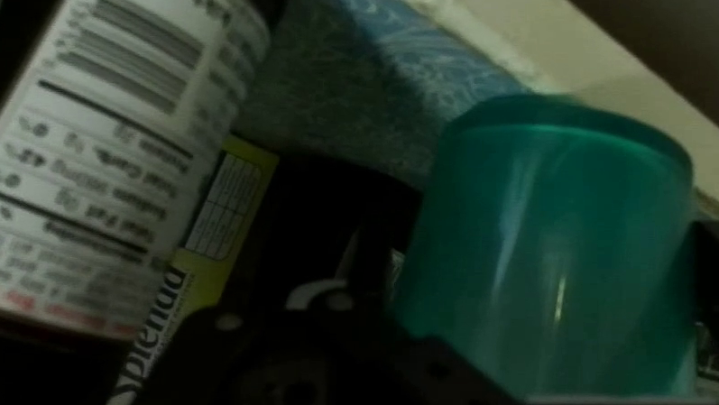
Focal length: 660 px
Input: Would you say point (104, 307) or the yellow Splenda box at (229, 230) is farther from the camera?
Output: the yellow Splenda box at (229, 230)
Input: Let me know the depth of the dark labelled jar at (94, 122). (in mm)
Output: 103 mm
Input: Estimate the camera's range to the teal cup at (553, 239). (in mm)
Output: 139 mm
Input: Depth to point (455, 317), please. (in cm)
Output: 14.3 cm
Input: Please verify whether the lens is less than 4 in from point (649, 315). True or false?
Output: false
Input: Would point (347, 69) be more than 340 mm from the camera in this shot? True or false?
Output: false
